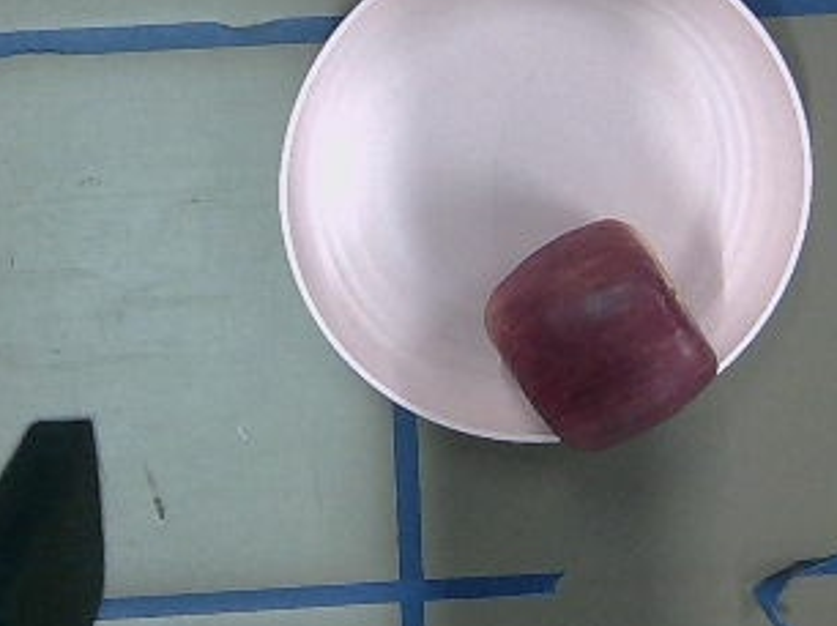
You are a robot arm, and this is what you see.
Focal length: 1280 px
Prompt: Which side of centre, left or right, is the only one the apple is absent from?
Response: Left.

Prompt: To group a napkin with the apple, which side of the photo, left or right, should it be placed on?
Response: Right.

